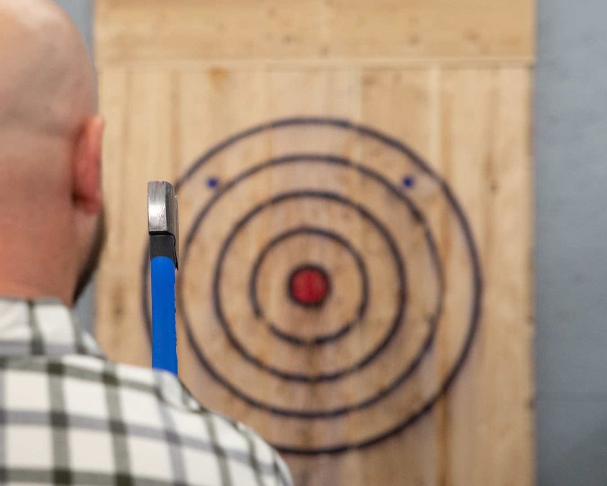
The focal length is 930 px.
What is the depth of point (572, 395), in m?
2.526
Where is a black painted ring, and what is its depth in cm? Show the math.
Position in the image: (403, 377)
Edge pixels: (275, 122), (406, 426)
Size in pixels = sqrt((406 - 275)^2 + (426 - 122)^2) = 331 px
Physical size ≈ 89.1 cm
Depth = focal length * physical size / size in pixels = 930 * 89.1 / 331 = 250.3 cm
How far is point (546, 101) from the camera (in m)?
2.545
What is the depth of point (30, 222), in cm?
125.8
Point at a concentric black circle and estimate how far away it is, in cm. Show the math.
Position in the image: (301, 194)
Edge pixels: (286, 121), (383, 439)
Size in pixels = sqrt((383 - 286)^2 + (439 - 121)^2) = 332 px
Physical size ≈ 89.9 cm
Depth = focal length * physical size / size in pixels = 930 * 89.9 / 332 = 251.8 cm
